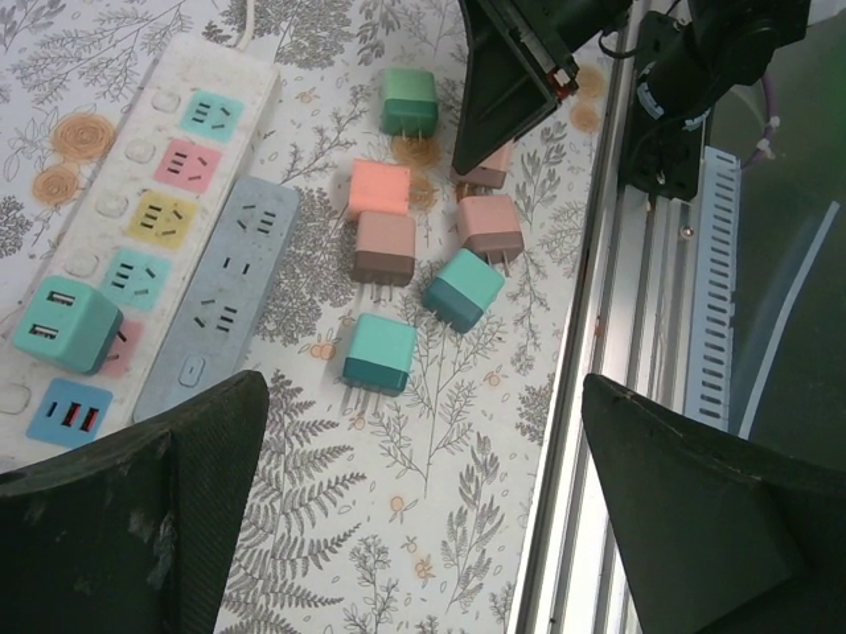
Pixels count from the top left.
> To push the teal plug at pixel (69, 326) out of the shot without it ever being centred, should the camera turn left or right?
right
> If this image had been mistakenly mirrored left-to-right, on which side of the teal plug would the grey-blue power strip appear, left or right?
left
> If the grey-blue power strip is the target, which direction of camera turn would correct the aim, right or left?
left
